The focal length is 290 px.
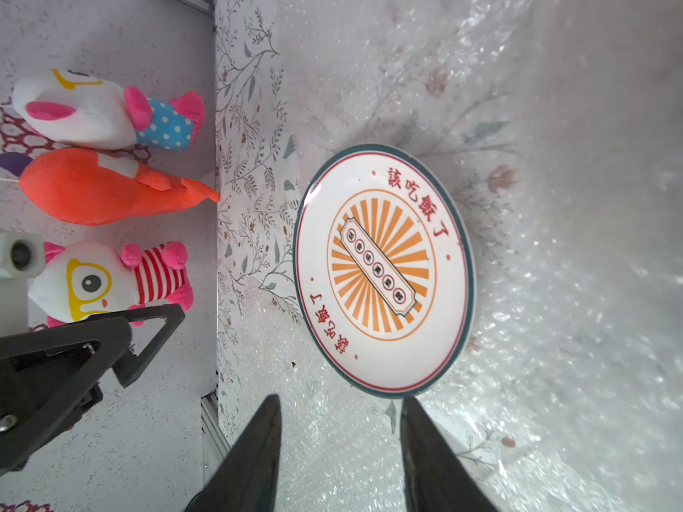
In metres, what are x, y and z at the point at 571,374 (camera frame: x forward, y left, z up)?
(0.150, -0.120, -0.057)

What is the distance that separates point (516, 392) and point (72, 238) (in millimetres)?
607

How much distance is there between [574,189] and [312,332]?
0.225m

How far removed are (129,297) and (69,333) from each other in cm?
32.1

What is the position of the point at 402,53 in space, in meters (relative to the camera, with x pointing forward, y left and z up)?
(0.205, -0.044, 0.137)

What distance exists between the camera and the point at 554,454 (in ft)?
0.522

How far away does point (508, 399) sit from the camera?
17.4 cm

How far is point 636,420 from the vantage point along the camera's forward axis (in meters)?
0.134

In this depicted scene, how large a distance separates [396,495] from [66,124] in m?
0.509

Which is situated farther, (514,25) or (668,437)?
(514,25)

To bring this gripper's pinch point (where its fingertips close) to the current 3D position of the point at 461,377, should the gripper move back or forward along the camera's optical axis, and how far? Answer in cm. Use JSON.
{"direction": "forward", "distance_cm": 9.9}

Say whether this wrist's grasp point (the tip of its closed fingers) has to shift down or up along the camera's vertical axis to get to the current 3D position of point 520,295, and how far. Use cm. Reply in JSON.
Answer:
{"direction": "up", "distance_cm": 2.8}

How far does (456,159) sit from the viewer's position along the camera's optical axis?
0.605 feet

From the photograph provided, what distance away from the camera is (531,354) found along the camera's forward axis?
0.163m

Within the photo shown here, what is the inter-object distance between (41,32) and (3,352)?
470 millimetres

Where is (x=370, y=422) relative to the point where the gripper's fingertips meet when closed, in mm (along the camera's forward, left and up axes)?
(165, -26, -91)

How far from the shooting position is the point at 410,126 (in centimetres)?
20.6

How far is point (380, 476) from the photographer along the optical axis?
10.16 inches

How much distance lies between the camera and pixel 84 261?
1.258 feet

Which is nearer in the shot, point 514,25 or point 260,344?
point 514,25

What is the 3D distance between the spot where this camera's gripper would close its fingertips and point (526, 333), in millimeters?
125

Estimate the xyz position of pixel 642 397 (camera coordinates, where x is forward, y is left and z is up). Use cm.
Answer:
(13.2, -13.7, -6.0)

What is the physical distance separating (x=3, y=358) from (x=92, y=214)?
0.989ft

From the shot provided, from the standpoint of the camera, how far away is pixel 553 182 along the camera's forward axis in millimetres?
148

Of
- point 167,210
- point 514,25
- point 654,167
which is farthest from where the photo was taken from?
point 167,210

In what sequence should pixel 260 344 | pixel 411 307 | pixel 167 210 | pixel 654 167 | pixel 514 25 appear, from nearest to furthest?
1. pixel 654 167
2. pixel 514 25
3. pixel 411 307
4. pixel 260 344
5. pixel 167 210
